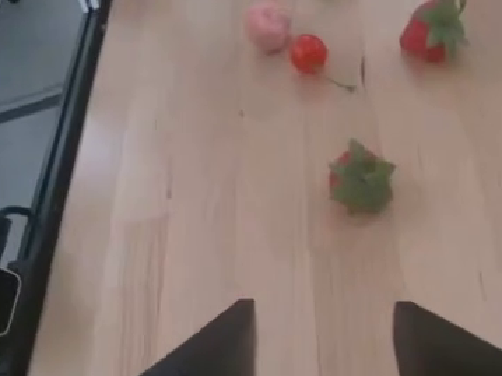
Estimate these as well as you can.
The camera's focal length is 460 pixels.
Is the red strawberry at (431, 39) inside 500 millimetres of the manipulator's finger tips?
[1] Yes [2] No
1
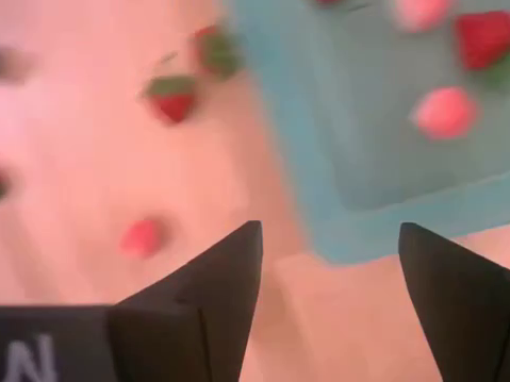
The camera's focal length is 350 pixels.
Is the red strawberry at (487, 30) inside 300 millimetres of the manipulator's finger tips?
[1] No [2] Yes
2
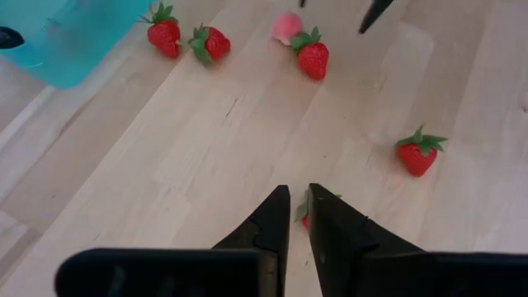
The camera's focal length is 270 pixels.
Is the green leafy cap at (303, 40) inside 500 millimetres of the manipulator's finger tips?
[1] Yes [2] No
1
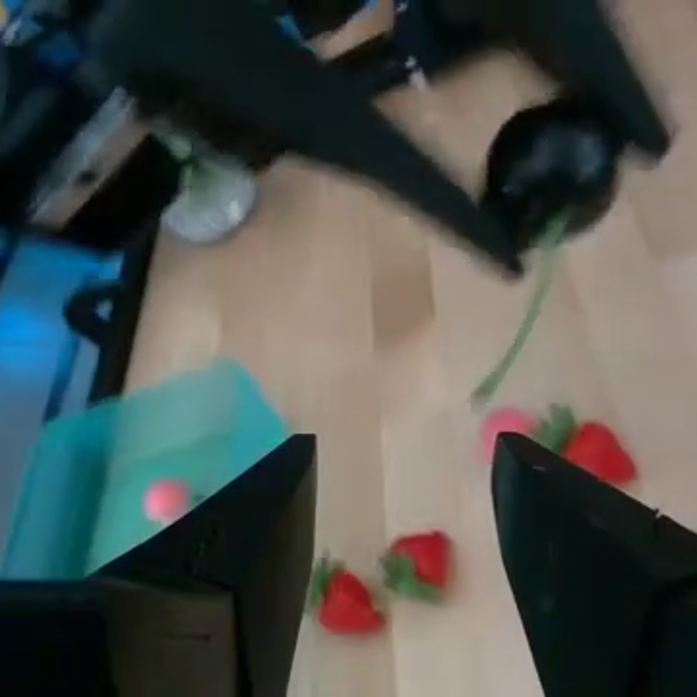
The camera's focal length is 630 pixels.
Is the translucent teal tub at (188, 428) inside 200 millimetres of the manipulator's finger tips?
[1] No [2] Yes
1
